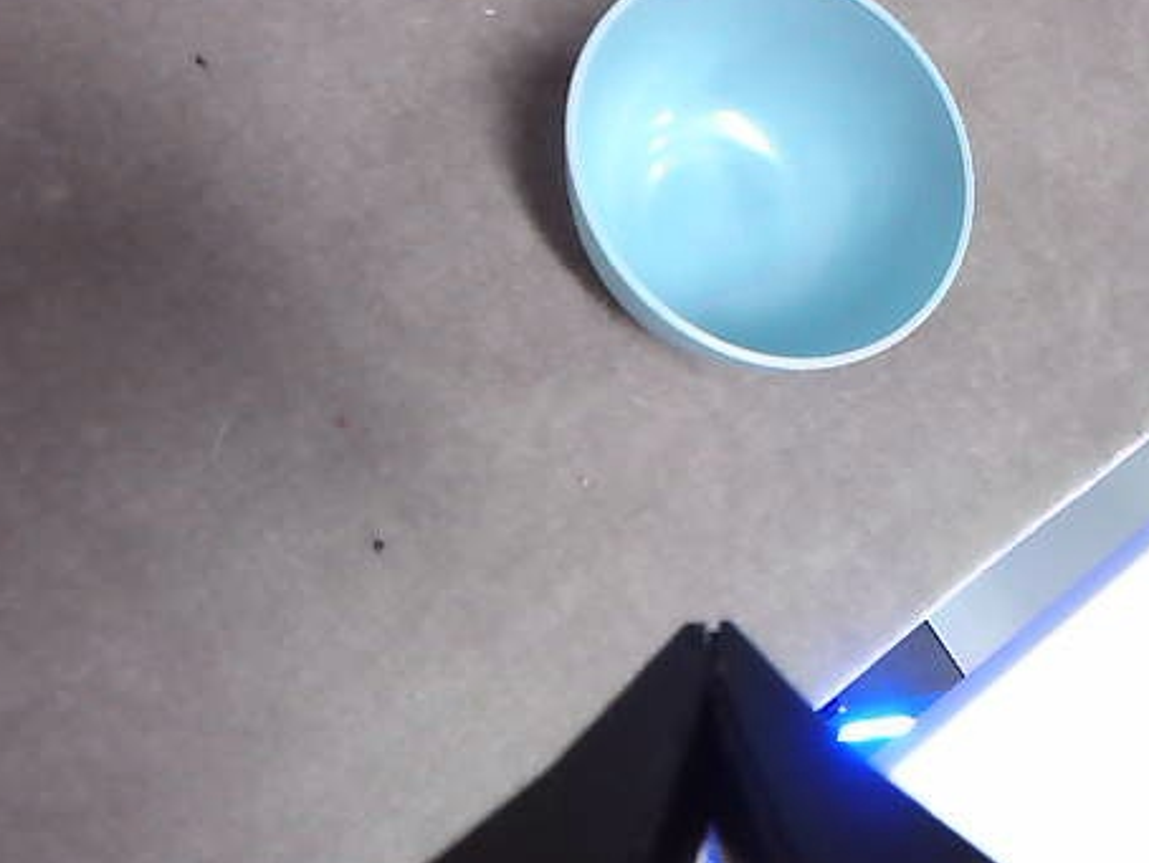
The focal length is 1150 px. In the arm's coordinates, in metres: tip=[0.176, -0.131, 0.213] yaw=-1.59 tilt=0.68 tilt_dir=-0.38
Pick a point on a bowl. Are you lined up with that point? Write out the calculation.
Bowl: at (770, 173)
Where the gripper would land if lowered straight down: (505, 733)
Gap right in the picture ≈ 0.075 m
Gap up in the picture ≈ 0.172 m
Picture right, in the arm's axes = (cos(yaw), sin(yaw)) = (cos(-1.59), sin(-1.59)) = (-0.019, -1.000)
Picture up, in the arm's axes = (-sin(yaw), cos(yaw)) = (1.000, -0.019)
Move = gap right × picture right + gap up × picture up = 0.075 × (-0.019, -1.000) + 0.172 × (1.000, -0.019) = (0.171, -0.078) m
New position = tip + move = (0.176, -0.131) + (0.171, -0.078) = (0.347, -0.209) m
Distance to move = √(0.171² + (-0.078)²) = 0.188 m
Lined up (within 0.02 m)? 0.188 ≥ 0.02, so no
